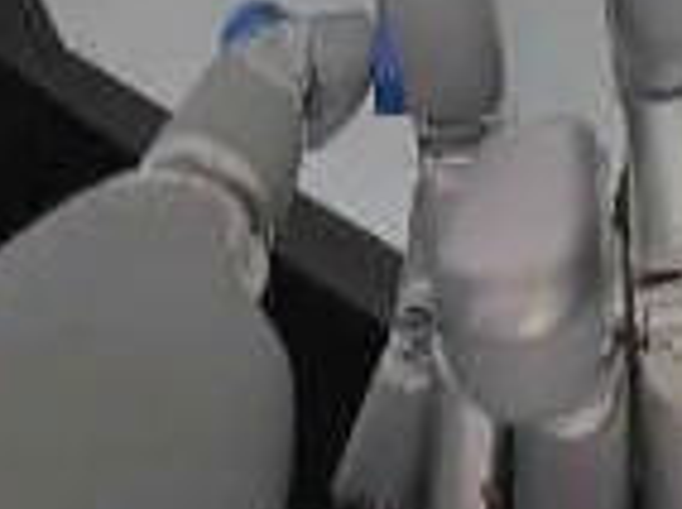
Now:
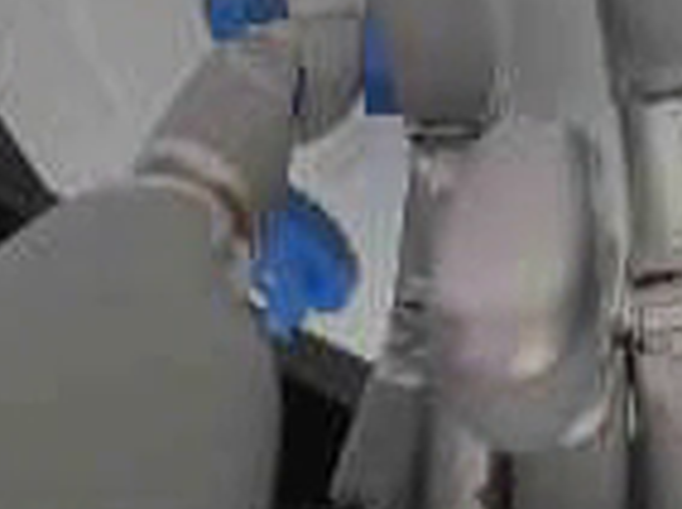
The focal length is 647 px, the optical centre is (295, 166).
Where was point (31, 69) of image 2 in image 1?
out of view
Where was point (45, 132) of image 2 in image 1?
out of view
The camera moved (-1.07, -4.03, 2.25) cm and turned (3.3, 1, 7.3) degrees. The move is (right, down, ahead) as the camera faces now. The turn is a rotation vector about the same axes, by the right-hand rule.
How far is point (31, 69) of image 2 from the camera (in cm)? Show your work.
In image 1: out of view, so can't triangulate
Depth by eye ≈ 29.3 cm
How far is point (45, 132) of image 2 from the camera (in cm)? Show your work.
In image 1: out of view, so can't triangulate
Depth by eye ≈ 35.3 cm
